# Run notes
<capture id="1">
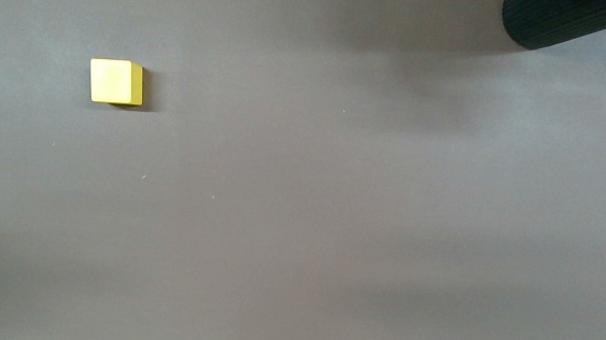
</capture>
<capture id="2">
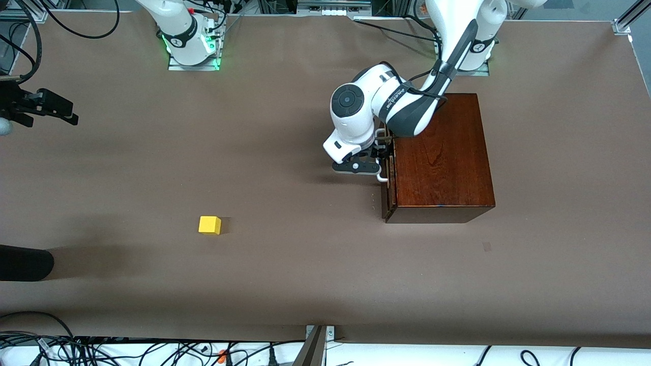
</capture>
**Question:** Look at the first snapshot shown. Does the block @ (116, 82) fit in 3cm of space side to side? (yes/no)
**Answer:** no

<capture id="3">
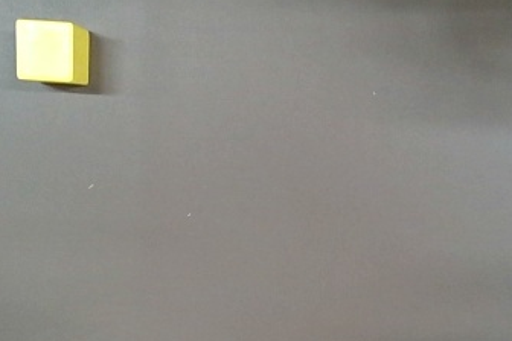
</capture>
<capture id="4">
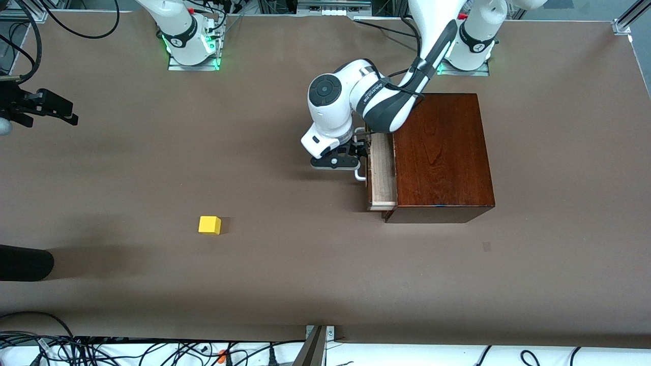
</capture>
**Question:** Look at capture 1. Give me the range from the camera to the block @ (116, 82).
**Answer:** 50.2cm

